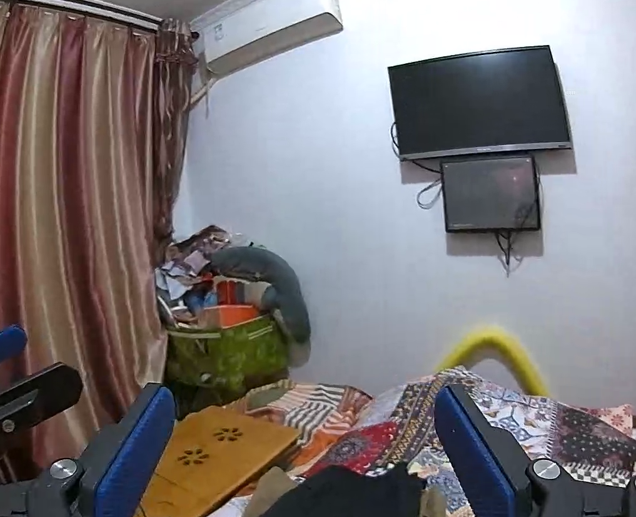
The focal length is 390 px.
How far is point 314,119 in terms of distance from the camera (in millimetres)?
1838

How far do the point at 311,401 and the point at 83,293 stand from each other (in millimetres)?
1150

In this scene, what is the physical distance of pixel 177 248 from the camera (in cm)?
207.2

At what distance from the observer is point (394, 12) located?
1.561 metres

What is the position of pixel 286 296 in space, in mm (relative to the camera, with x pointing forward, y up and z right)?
(1833, -179, -151)

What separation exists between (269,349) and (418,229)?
89.8 cm

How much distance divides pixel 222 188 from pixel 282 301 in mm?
795

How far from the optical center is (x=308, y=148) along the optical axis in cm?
186.9

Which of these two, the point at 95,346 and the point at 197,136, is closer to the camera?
the point at 95,346

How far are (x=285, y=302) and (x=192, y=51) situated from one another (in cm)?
172.9

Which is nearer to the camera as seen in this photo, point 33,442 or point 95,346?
point 33,442

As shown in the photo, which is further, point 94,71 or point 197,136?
point 197,136

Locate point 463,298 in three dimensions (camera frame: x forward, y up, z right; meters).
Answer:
(1.552, -0.162, 0.614)

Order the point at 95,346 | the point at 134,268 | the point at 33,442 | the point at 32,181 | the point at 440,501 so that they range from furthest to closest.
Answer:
the point at 134,268 > the point at 95,346 > the point at 32,181 > the point at 33,442 > the point at 440,501

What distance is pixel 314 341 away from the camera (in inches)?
76.12

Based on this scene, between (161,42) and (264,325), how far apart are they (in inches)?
72.90

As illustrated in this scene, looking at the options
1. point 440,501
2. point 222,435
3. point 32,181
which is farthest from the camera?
point 32,181

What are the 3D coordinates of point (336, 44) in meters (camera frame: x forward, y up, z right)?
(1.736, 1.076, 0.100)

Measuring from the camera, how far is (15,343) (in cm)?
18.4

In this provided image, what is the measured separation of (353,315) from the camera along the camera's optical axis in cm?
181.9

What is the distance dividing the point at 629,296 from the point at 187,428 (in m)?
1.662

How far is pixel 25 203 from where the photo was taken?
130.2 cm

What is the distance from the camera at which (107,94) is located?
1712 mm
